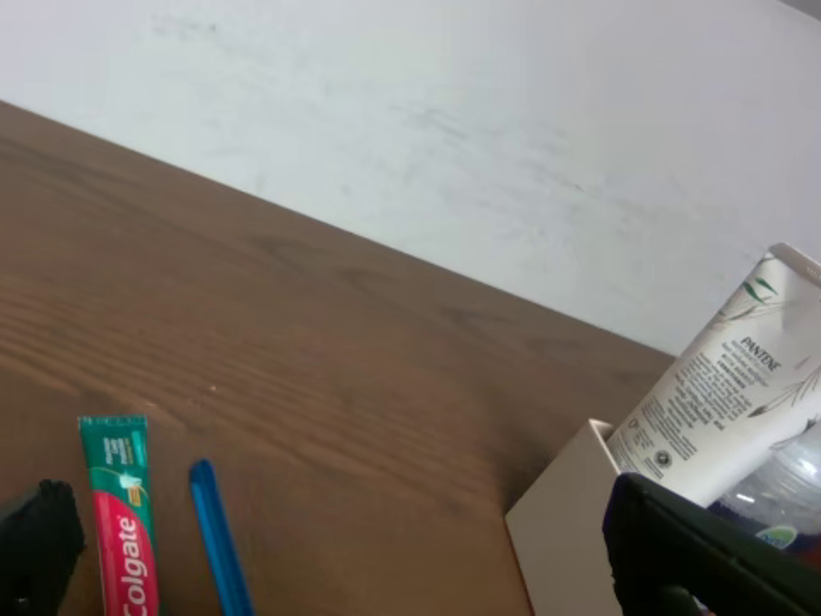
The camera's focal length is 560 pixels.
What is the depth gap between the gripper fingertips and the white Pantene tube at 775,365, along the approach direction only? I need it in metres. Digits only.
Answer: 0.136
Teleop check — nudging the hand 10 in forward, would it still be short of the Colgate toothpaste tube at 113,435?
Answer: no
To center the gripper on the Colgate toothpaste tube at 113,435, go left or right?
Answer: left
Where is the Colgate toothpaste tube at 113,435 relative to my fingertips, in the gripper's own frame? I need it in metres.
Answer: left by 0.110, down by 0.110 and forward by 0.155
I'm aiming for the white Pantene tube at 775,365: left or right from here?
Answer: right
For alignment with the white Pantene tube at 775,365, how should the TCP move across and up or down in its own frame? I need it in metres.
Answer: right by 0.197 and down by 0.056
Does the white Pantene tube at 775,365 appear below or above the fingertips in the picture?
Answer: above
